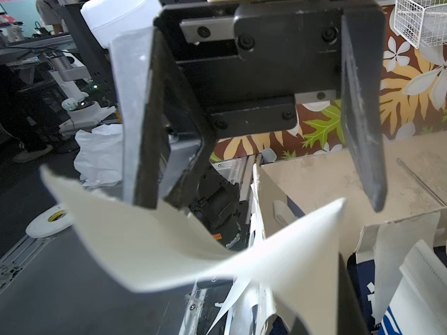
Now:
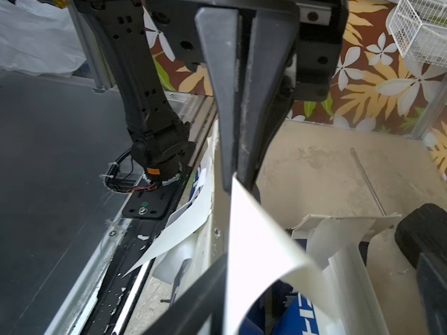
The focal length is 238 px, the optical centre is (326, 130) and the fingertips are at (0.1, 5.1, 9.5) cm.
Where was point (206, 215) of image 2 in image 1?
[261, 255]
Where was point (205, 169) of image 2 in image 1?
[255, 212]
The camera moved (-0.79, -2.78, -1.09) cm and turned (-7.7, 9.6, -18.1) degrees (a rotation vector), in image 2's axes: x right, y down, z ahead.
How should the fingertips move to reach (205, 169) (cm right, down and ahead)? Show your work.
Match in image 1: (255, 212)
Lens distortion: small, but non-square pixels can throw off triangulation
Estimated depth ≈ 30.1 cm
Right of the camera ≈ -15.3 cm
Down from the camera ≈ 4.5 cm
Offset = (right, down, depth) - fingertips = (-15.3, 4.5, 30.1) - (0.1, 5.1, 9.5) = (-15.4, -0.6, 20.6) cm
Would closing now pinch that exact spot? no
